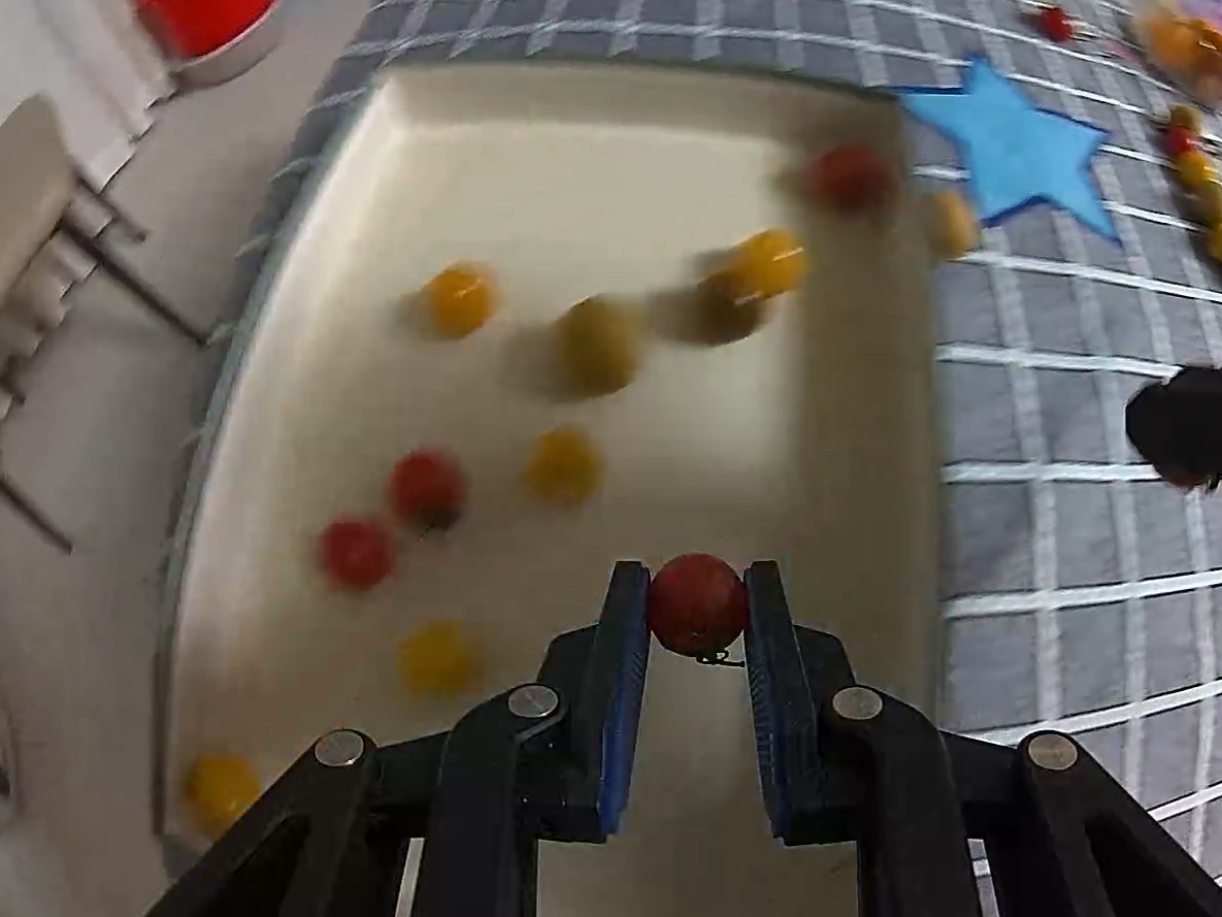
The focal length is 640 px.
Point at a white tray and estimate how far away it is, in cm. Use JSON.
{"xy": [785, 445], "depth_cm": 18.9}
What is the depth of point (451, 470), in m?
0.167
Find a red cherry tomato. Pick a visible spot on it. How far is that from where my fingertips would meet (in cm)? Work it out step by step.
Where the fingertips would meet: at (695, 581), depth ≈ 13.1 cm
Red cherry tomato: at (699, 598), depth ≈ 11.1 cm
Ahead = object depth - fingertip depth = 11.1 - 13.1 = -2.0 cm
Right of the fingertips ≈ 0.1 cm
Down from the fingertips ≈ -0.2 cm
Straight-line distance = sqrt(ahead^2 + right^2 + down^2) = sqrt((-2.0)^2 + 0.1^2 + (-0.2)^2) = 2.0 cm
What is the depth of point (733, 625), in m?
0.111
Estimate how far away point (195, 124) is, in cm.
99.1
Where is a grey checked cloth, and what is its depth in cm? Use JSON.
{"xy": [1141, 617], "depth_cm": 17.3}
